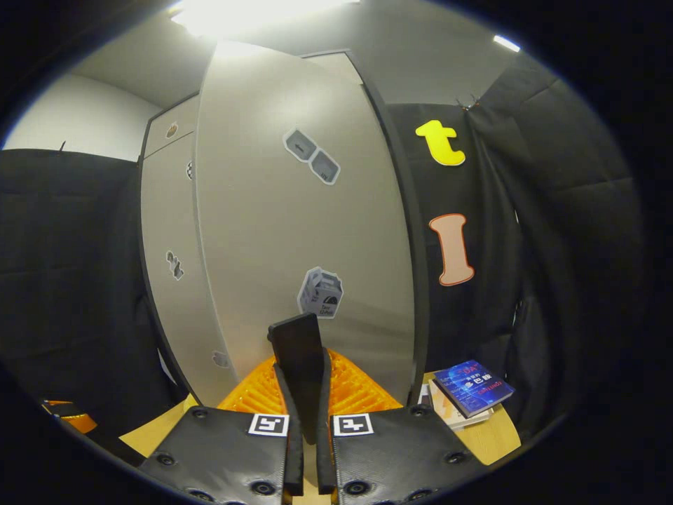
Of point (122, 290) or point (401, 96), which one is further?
point (401, 96)

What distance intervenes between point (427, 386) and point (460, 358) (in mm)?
382

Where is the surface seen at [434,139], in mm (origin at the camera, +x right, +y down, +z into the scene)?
(468, -587, 845)

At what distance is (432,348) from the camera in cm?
86.0

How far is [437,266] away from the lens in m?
0.844

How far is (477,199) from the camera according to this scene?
83.5 cm

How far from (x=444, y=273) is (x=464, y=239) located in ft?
0.602

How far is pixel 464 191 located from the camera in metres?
0.838

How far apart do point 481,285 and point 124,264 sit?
68.67 inches

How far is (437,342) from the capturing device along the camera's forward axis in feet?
2.819

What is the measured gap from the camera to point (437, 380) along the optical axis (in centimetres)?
58.7

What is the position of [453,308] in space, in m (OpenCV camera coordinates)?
(0.516, 0.265, 0.852)

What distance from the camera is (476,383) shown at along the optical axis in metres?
0.479

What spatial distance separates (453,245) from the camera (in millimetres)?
841

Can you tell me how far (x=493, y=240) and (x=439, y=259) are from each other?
0.288 m

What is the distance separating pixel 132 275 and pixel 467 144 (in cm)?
183.4

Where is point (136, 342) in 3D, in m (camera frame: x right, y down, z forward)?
(-0.967, 0.508, 0.683)

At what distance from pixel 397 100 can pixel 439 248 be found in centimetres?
85.8

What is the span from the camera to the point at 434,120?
0.845 metres
